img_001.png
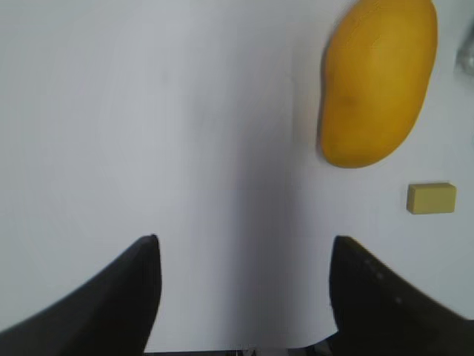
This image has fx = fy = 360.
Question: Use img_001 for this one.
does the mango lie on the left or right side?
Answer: right

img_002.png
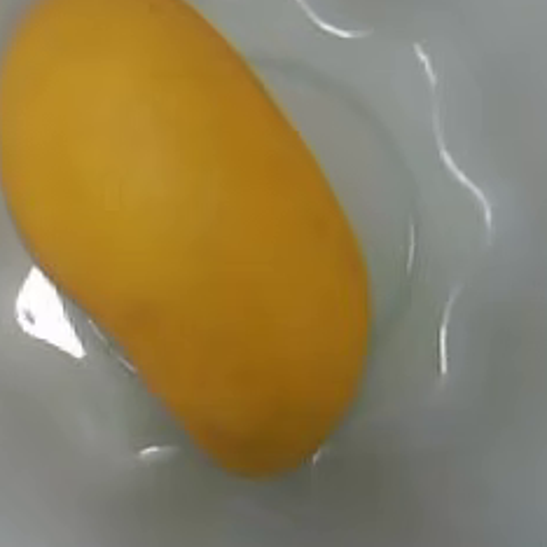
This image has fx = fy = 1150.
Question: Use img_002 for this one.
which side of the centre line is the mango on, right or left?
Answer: left

